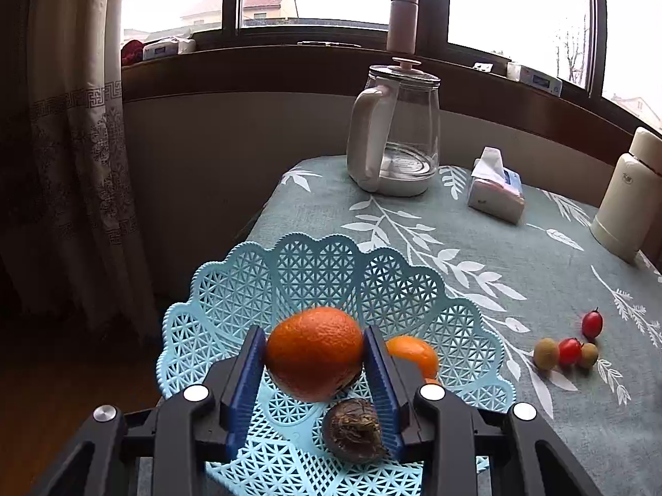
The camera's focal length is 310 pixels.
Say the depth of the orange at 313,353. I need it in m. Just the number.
0.104
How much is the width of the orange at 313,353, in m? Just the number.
0.038
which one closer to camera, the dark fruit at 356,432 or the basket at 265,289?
dark fruit
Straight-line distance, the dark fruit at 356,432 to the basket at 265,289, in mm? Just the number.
126
